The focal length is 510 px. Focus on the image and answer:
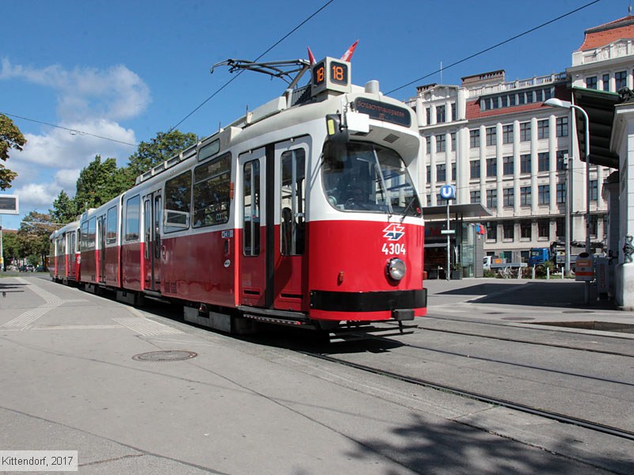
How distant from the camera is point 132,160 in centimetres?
4534

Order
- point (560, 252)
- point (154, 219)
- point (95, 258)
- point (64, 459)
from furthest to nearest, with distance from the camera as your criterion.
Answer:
1. point (560, 252)
2. point (95, 258)
3. point (154, 219)
4. point (64, 459)

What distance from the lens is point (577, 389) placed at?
568cm

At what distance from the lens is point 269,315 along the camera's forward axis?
25.1ft

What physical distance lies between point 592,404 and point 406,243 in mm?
3194

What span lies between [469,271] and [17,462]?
36.2 meters

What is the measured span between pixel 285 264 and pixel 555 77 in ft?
187

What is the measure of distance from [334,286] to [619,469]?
153 inches

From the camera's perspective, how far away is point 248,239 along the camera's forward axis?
26.9ft

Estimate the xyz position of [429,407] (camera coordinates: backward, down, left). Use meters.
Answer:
(-5.05, 1.68, -1.11)

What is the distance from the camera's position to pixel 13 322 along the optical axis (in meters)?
11.5

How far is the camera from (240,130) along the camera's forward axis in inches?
345

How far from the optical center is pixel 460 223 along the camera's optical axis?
120ft

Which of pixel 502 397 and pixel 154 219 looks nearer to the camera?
pixel 502 397

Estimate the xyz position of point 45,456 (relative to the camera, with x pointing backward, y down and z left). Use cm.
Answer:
(-376, 164, 203)

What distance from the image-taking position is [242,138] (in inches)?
333

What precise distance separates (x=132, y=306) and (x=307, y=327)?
9940 mm

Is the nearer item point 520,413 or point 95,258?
point 520,413

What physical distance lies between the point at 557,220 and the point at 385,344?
172 feet

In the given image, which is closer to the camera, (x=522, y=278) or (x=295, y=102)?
(x=295, y=102)

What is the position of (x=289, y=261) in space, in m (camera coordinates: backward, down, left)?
(-7.38, 0.35, 0.40)

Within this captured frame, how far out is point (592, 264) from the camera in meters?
15.6

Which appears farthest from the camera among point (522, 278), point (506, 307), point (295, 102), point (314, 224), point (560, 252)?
point (560, 252)
